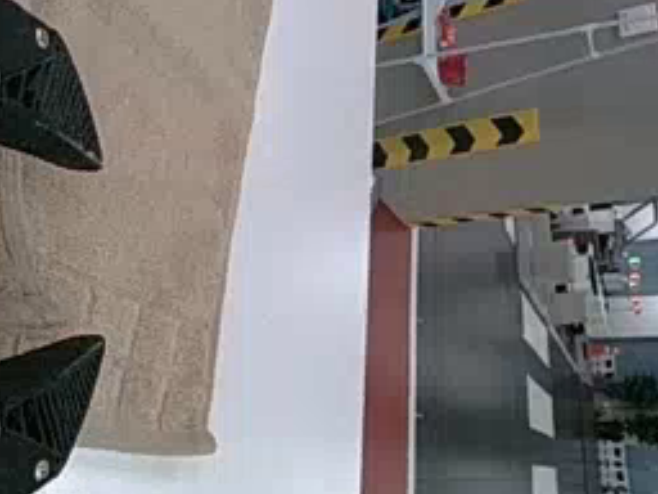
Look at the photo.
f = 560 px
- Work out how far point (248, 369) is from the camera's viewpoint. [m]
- 0.348 m
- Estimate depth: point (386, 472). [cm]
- 262.4 cm
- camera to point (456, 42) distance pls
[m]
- 2.434 m
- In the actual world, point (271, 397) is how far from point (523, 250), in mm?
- 6590 mm
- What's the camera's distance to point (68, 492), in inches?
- 9.1 in
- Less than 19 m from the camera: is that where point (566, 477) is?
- Yes
